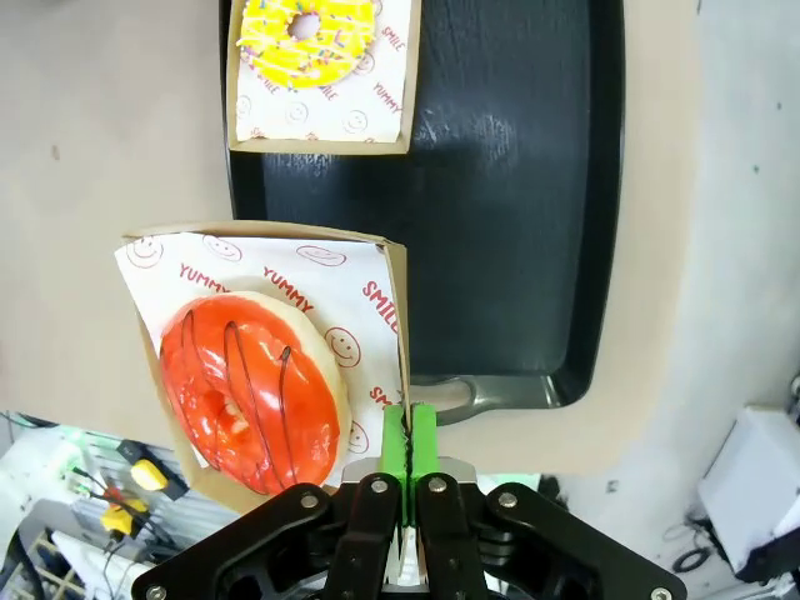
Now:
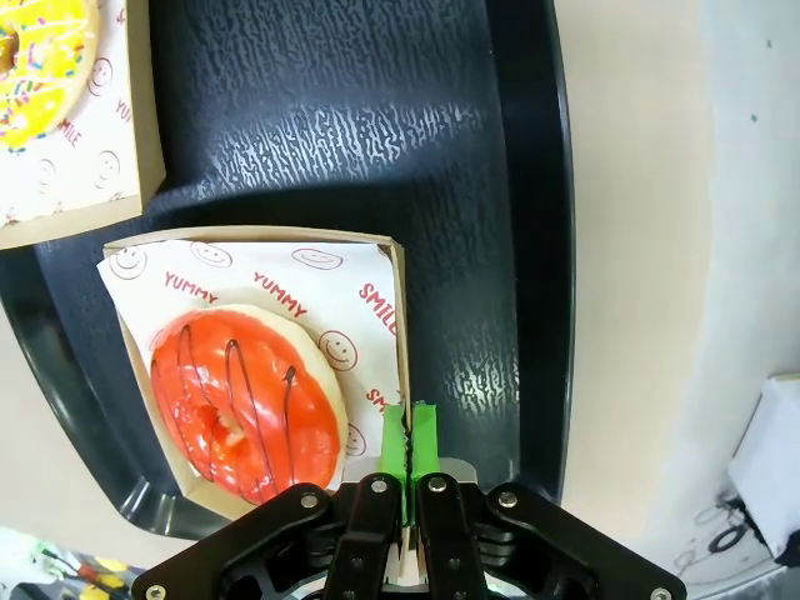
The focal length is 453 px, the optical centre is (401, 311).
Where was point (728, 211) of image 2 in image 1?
[722, 248]
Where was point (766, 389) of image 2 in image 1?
[741, 416]
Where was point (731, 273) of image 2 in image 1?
[720, 303]
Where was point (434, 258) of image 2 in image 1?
[541, 214]
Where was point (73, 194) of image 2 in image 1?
[326, 132]
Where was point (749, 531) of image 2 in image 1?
[712, 554]
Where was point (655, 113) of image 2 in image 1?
[665, 155]
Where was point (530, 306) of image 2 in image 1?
[588, 249]
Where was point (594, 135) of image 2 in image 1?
[631, 163]
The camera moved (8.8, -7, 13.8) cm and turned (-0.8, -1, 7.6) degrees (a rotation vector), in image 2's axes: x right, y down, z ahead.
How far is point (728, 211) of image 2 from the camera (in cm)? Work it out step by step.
Same point in image 1: (722, 248)
Lens distortion: too large to triangulate
Estimated depth ≈ 101.2 cm
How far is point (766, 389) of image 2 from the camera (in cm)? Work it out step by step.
Same point in image 1: (741, 416)
Lens distortion: too large to triangulate
Estimated depth ≈ 126.1 cm
